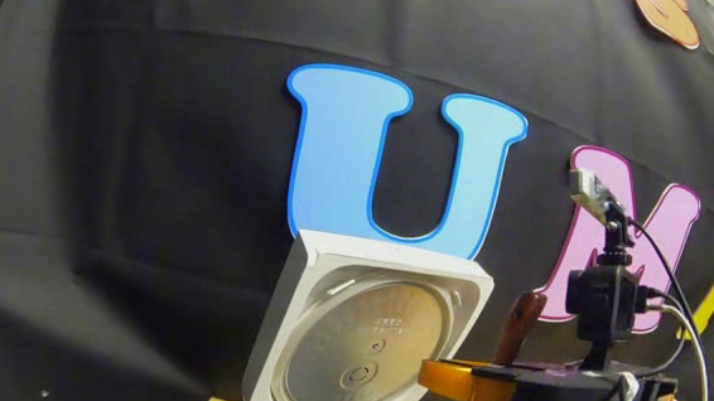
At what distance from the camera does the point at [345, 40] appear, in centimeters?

approx. 50.7 cm

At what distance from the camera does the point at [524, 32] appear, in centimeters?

approx. 53.1 cm

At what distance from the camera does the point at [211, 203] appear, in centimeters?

approx. 51.6 cm

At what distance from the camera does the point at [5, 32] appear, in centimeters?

approx. 40.8 cm

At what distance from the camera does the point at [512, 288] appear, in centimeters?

approx. 55.9 cm

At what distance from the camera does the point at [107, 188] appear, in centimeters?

approx. 49.9 cm

